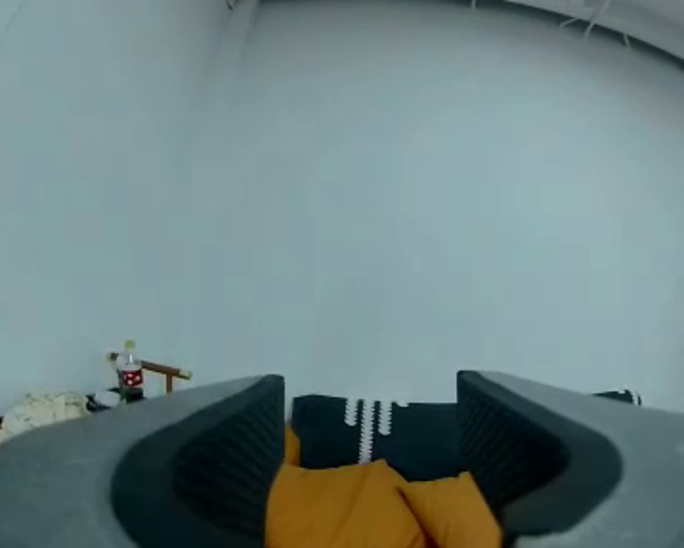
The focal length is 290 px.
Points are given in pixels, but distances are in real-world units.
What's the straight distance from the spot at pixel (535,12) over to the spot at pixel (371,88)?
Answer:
Just about 1156 mm.
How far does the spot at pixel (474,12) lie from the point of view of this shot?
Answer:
The camera is 1081 mm from the spot at pixel (474,12).
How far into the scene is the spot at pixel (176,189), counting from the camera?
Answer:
Close to 1197 mm.
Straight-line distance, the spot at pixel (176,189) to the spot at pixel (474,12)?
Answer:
Straight line: 1786 mm.
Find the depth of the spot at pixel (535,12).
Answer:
1023 mm from the camera.
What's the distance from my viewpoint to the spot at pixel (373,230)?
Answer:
The spot at pixel (373,230) sits about 1153 mm away.
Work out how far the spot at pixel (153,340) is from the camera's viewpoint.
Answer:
The spot at pixel (153,340) sits about 1159 mm away.
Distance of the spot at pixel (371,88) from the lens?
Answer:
I'd say 1162 mm.
